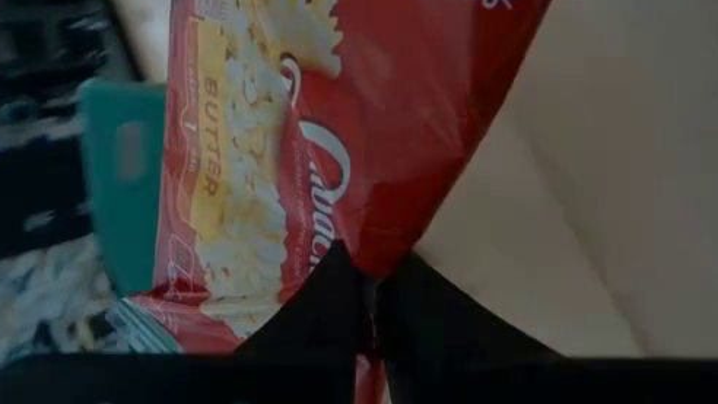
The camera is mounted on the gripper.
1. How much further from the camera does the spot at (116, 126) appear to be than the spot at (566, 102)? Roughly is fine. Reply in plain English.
That's about 14cm.
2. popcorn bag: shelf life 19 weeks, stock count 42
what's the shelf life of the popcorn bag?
the popcorn bag's shelf life is 19 weeks.
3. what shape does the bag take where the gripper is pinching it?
it narrows down to a point, kind of like a funnel.
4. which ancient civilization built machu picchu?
the inca
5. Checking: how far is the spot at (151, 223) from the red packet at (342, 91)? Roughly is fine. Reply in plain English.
Close to 36cm.
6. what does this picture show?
it shows a red bag of butter popcorn gripped by a dark gripper, with a teal object and some clutter off to the left.
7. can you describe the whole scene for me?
a dark gripper is holding a shiny red bag with popcorn pictured on it, and the view is dim and a bit blurry. there's a teal object to the left of the bag with some dark, cluttered stuff around it. the right side is mostly a plain pale surface.
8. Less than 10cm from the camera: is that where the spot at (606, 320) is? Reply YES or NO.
NO
